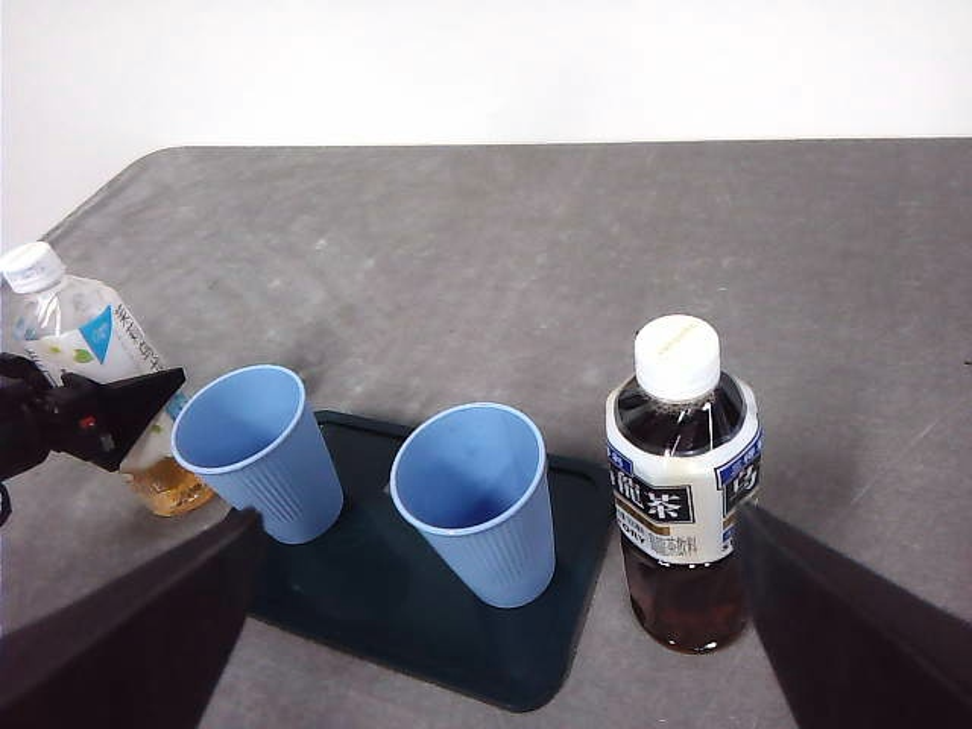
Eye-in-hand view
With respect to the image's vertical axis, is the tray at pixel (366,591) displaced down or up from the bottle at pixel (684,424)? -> down
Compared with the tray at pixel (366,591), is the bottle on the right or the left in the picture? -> right
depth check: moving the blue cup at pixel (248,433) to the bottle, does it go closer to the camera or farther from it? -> closer
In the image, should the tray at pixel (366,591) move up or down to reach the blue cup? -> up
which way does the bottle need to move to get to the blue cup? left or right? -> left
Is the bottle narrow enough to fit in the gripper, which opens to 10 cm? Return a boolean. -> true
